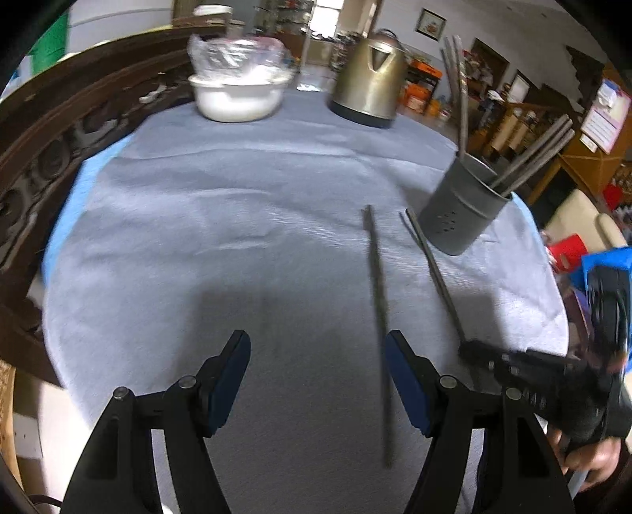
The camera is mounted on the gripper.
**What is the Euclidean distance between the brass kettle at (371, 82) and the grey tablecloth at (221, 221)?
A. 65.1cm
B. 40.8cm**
B. 40.8cm

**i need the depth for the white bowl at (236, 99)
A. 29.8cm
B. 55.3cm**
A. 29.8cm

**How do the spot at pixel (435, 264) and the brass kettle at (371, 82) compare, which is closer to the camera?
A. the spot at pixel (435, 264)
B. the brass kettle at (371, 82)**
A. the spot at pixel (435, 264)

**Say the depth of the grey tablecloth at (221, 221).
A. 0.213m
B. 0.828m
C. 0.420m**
A. 0.213m

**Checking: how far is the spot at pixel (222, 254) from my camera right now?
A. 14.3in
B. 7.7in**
B. 7.7in

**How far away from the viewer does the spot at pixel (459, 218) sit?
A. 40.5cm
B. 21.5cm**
B. 21.5cm

